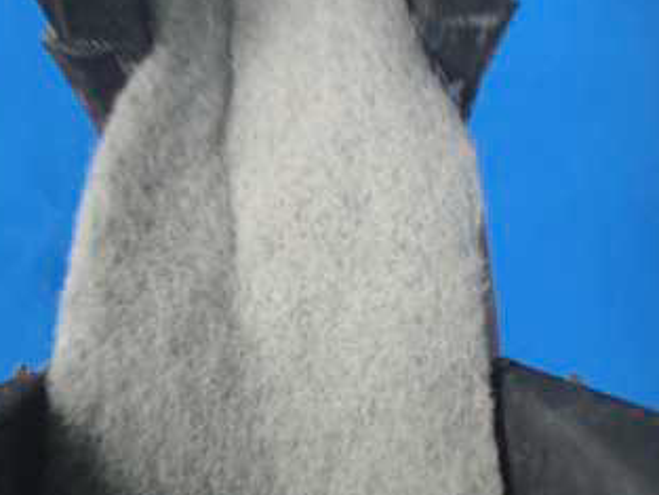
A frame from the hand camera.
please estimate depth for pixel 481,466
(Unit: cm)
14.5
How far are pixel 592,24 and pixel 561,472 from each other in cm?
26.9
Find the distance between pixel 396,125 and pixel 78,359. (Unit: cm)
4.5
Work out whether pixel 592,24 or pixel 205,287 is the more distant one.
pixel 592,24
